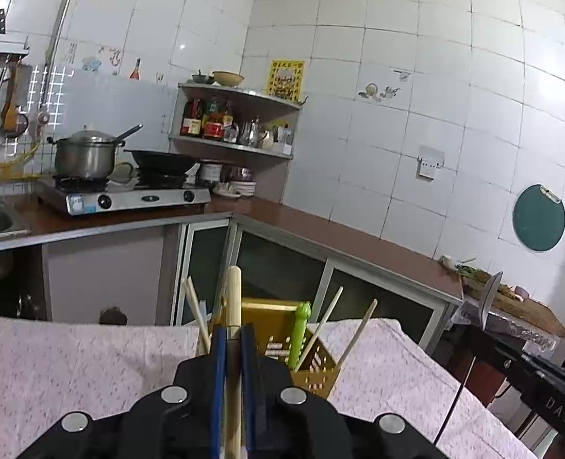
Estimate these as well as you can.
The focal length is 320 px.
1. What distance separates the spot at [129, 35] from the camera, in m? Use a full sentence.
The distance from the camera to the spot at [129, 35] is 1.276 meters.
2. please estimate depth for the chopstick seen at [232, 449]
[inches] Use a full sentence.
The range from the camera to the chopstick seen at [232, 449] is 3.7 inches.
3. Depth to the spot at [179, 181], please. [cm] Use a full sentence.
In this image, the depth of the spot at [179, 181] is roughly 139.8 centimeters.
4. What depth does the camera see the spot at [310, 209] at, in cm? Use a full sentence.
Looking through the camera, the spot at [310, 209] is about 196.0 centimeters away.
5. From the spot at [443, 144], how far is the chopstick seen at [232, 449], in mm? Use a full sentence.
The chopstick seen at [232, 449] lies at a distance from the spot at [443, 144] of about 1782 millimeters.
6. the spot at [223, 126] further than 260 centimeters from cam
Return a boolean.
false
